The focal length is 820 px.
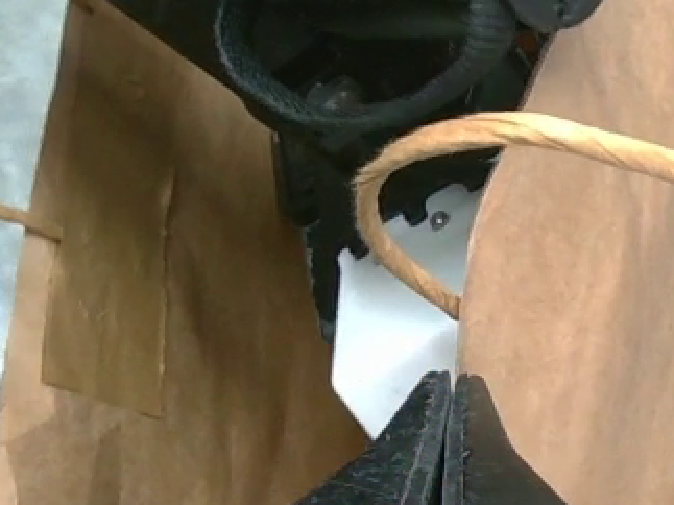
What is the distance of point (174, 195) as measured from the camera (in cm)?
23.8

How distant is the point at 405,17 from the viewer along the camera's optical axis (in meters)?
0.147

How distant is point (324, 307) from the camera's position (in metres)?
0.255

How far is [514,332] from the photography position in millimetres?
151

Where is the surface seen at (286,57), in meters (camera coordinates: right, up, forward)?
(-0.010, 0.043, 0.188)

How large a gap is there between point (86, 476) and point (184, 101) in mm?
108

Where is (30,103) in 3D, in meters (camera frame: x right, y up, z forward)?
(-0.154, 0.075, 0.453)

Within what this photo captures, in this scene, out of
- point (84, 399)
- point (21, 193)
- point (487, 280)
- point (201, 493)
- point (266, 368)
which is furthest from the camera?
point (21, 193)

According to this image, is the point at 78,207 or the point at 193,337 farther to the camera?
the point at 193,337

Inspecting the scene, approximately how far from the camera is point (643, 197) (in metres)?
0.192

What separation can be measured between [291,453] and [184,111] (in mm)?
106

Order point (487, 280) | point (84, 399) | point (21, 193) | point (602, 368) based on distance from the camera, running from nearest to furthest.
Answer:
point (487, 280) < point (602, 368) < point (84, 399) < point (21, 193)

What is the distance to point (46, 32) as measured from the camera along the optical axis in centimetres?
46.4

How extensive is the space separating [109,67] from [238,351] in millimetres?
84

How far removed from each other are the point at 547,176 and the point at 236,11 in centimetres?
7.3

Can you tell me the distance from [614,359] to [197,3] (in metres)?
0.120

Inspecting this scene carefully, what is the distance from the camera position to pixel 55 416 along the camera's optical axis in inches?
7.64

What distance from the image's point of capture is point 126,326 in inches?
8.47

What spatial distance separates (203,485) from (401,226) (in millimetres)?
88

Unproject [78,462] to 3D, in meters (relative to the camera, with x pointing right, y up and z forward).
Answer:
(-0.058, -0.048, 0.196)

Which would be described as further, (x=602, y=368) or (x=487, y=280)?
(x=602, y=368)

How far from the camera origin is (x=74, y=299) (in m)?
0.205
